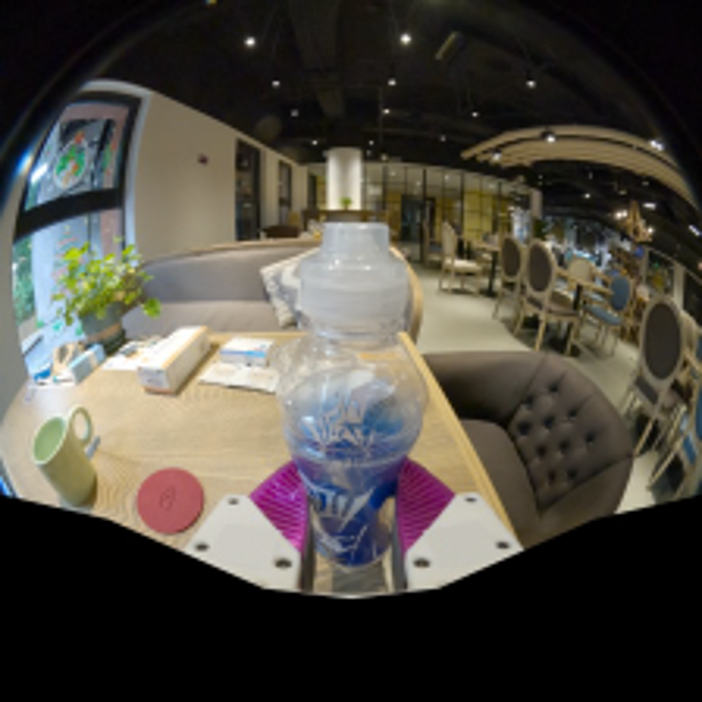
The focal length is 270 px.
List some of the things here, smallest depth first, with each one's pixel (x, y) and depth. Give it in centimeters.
1. red round coaster: [170, 499], 20.9 cm
2. white tissue box: [170, 361], 37.4 cm
3. white tissue box: [252, 352], 47.0 cm
4. gray sofa: [556, 452], 48.2 cm
5. patterned cushion: [280, 280], 125.5 cm
6. gray sofa: [220, 289], 143.7 cm
7. wooden dining chair: [540, 274], 190.1 cm
8. wooden dining chair: [512, 258], 239.0 cm
9. wooden dining chair: [452, 267], 359.3 cm
10. green potted plant: [540, 227], 465.5 cm

